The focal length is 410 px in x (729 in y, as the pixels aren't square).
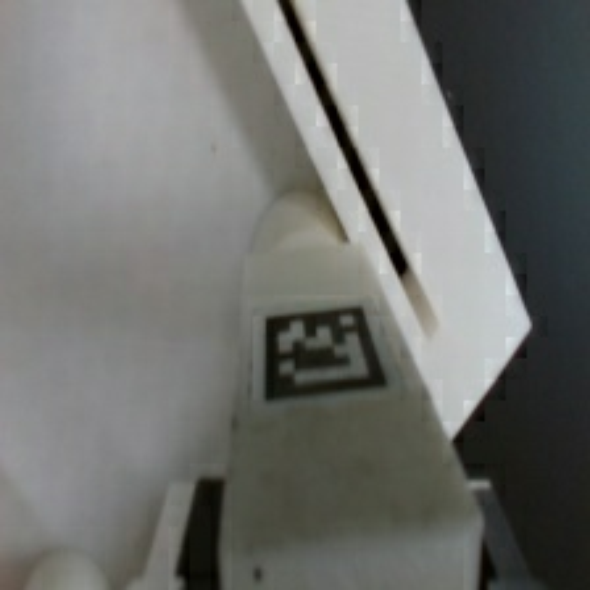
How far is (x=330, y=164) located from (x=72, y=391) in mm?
101

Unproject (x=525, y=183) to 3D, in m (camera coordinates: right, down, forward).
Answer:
(0.077, -0.021, 0.143)

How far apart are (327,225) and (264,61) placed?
3.4cm

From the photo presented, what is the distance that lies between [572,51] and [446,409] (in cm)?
7.8

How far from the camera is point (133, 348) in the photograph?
5.63 inches

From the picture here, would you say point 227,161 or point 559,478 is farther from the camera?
point 559,478

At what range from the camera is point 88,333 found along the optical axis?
0.462ft

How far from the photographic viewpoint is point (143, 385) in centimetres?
14.6

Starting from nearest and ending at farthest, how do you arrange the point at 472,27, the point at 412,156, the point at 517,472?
the point at 412,156 < the point at 472,27 < the point at 517,472

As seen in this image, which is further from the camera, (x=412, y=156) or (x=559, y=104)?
(x=559, y=104)

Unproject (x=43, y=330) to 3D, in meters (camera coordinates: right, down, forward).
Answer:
(-0.085, 0.008, 0.140)

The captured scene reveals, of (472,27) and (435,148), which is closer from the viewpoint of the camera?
(435,148)

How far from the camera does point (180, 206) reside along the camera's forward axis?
13.4 cm

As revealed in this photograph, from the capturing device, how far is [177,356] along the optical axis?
5.69 inches

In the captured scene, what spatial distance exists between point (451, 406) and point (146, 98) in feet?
0.348

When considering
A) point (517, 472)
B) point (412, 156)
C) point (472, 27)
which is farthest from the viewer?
point (517, 472)

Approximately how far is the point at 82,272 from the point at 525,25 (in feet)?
0.488

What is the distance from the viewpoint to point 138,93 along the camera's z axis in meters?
0.127

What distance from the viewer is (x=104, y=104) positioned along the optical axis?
0.415ft

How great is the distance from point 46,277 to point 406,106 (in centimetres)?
11.6

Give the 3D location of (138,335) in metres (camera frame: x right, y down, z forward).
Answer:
(-0.055, 0.009, 0.142)

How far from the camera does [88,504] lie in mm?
153

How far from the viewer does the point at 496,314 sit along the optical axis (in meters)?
0.120
